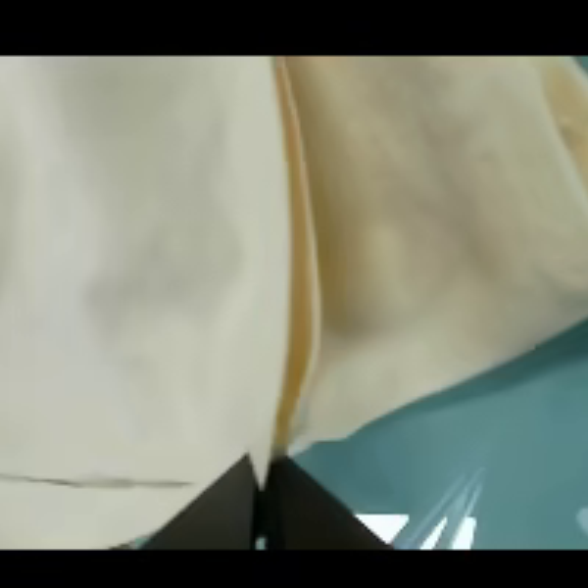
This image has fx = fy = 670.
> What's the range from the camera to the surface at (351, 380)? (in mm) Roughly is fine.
202 mm.
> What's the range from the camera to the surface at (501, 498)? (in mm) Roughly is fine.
187 mm.
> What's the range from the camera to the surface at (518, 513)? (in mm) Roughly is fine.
186 mm.
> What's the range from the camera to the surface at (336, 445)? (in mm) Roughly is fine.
219 mm.
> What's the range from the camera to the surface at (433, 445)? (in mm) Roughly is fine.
194 mm.
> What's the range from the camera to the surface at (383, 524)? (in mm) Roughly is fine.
220 mm.
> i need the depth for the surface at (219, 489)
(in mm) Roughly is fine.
158 mm.
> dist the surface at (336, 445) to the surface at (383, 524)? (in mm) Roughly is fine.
31 mm.
